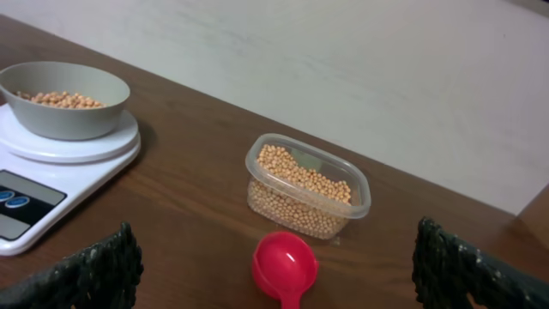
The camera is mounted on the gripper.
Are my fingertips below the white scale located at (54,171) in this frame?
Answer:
yes
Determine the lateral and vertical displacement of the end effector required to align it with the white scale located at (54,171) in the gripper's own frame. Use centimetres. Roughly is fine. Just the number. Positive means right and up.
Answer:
-22, -6
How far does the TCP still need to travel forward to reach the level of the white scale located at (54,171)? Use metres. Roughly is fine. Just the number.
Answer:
0.18
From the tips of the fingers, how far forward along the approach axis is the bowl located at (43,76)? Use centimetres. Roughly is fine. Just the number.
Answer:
26
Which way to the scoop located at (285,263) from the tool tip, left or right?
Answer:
right
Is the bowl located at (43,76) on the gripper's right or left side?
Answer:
left
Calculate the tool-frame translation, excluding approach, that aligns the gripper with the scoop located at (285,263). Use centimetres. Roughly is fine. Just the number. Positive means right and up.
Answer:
1, -15
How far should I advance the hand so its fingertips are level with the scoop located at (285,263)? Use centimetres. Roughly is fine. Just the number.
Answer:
14
